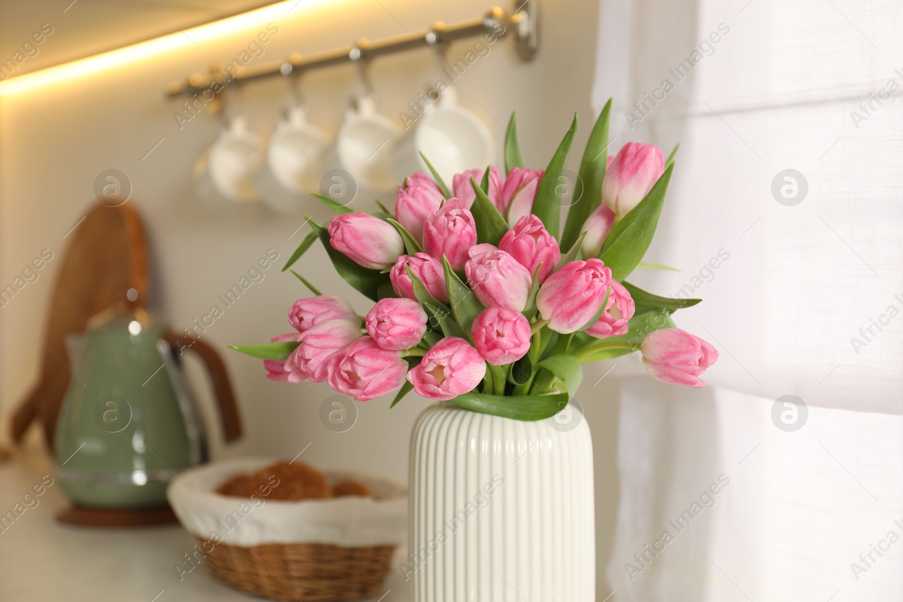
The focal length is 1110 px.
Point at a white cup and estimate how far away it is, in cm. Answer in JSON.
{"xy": [292, 162], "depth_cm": 123.4}
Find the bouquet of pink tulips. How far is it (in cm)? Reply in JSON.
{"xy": [493, 288], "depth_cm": 77.7}
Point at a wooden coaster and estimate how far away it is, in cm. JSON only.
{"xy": [117, 516], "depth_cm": 120.0}
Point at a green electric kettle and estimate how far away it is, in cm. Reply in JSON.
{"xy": [134, 412], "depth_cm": 120.6}
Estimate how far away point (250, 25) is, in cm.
132.7
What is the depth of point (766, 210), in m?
0.90
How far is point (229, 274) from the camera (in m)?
1.37
